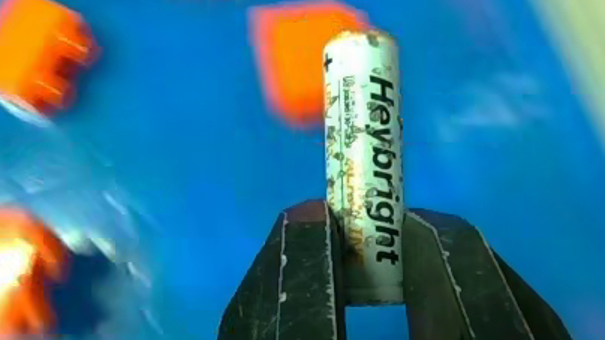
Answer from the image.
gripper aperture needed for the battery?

0.5 inches

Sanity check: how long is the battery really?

1.9 inches

